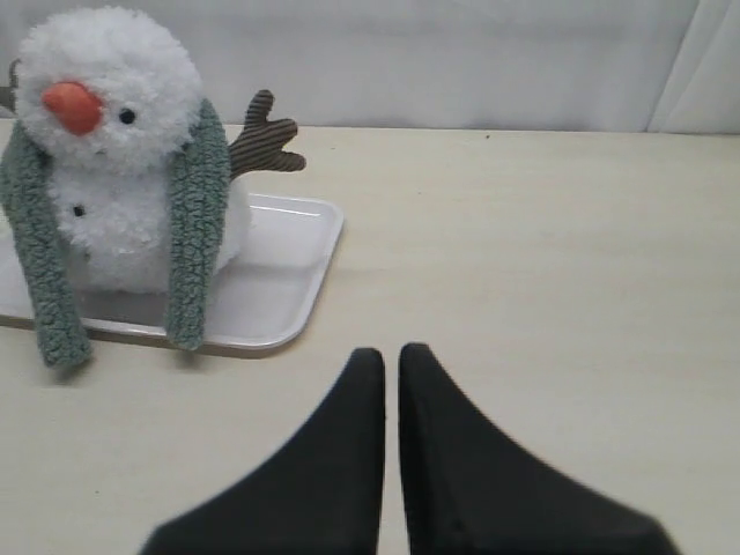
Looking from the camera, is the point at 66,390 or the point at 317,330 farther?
the point at 317,330

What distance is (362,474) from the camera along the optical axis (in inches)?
2.74

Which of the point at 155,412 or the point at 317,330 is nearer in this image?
the point at 155,412

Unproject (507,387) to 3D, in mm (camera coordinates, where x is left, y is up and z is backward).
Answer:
(-86, -83, -359)

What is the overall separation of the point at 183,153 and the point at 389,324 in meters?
0.178

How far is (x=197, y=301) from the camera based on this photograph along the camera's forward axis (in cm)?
35.2

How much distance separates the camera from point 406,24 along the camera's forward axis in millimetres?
633

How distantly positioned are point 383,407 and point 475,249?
15.57 inches

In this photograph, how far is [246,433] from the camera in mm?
324

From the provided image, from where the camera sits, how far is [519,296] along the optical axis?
43.4 cm

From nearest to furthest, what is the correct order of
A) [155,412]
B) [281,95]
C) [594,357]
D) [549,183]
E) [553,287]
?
[155,412] < [594,357] < [553,287] < [549,183] < [281,95]

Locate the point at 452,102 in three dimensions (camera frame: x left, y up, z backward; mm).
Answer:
(-100, 183, -686)

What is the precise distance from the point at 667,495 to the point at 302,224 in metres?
0.334

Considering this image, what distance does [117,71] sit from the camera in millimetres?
319

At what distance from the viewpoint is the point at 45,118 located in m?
0.327

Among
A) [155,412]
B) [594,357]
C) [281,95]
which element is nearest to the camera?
[155,412]

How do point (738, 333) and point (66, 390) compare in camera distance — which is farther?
point (738, 333)

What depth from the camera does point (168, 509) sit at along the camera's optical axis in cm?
28.6

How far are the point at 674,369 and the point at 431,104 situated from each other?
0.422 metres

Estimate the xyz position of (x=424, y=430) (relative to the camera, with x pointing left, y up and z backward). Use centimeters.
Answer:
(-0.8, -2.5, -8.2)

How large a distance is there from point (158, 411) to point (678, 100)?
0.653 m

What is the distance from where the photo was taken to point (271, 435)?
1.061 ft
